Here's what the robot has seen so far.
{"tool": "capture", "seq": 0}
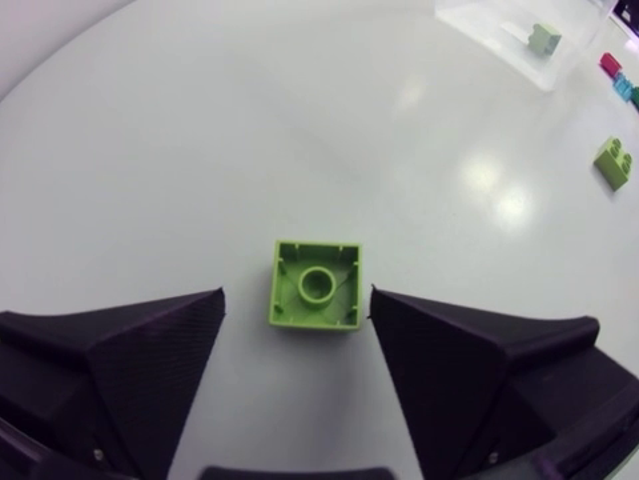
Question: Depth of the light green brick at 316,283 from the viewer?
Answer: Approximately 11.1 cm

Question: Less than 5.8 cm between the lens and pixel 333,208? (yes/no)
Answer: No

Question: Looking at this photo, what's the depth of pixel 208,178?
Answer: Approximately 14.7 cm

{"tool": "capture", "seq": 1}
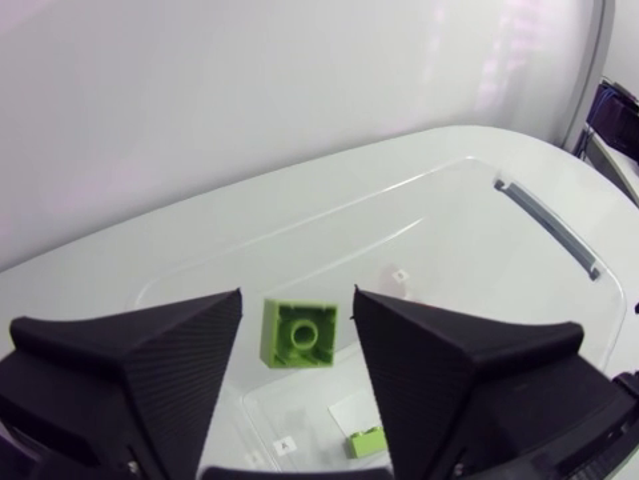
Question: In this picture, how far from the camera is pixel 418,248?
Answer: Approximately 39.1 cm

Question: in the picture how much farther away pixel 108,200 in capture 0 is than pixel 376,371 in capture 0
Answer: Approximately 2.6 cm

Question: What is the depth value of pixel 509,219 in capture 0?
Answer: Approximately 14.2 cm

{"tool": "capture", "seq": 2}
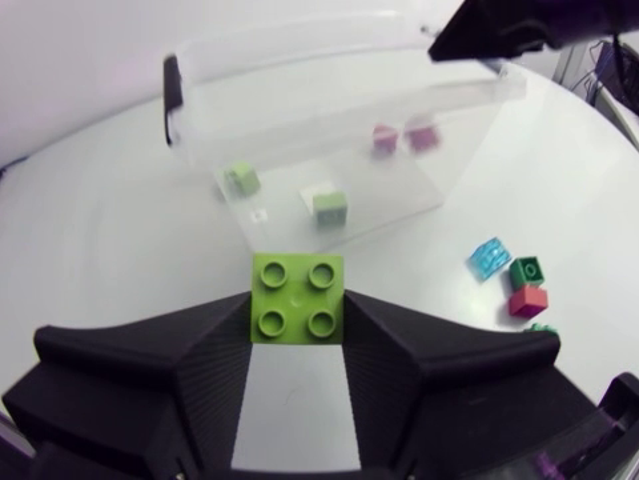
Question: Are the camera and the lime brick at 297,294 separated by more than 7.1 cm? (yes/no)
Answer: Yes

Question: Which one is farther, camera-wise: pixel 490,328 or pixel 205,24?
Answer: Pixel 205,24

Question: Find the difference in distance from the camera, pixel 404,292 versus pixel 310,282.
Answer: Approximately 17.4 cm

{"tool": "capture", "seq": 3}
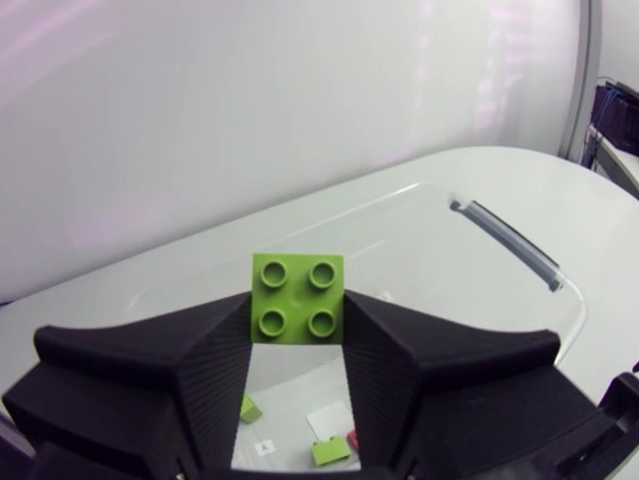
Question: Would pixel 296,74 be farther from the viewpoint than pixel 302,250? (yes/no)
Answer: Yes

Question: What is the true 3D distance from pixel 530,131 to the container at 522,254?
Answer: Approximately 103.7 cm

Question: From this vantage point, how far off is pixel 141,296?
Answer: Approximately 17.8 cm

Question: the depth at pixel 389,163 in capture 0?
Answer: Approximately 15.2 cm

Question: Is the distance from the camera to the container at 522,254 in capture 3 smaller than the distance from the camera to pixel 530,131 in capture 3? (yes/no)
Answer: Yes

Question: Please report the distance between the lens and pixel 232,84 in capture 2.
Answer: Approximately 26.3 cm

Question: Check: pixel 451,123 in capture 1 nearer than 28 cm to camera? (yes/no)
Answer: No

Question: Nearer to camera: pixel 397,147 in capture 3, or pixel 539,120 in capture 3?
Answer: Pixel 397,147 in capture 3

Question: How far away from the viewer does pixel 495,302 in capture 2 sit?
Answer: Approximately 26.7 cm

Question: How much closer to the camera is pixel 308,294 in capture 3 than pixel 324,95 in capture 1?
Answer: 35.3 cm

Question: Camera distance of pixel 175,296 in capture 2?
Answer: Approximately 26.9 cm

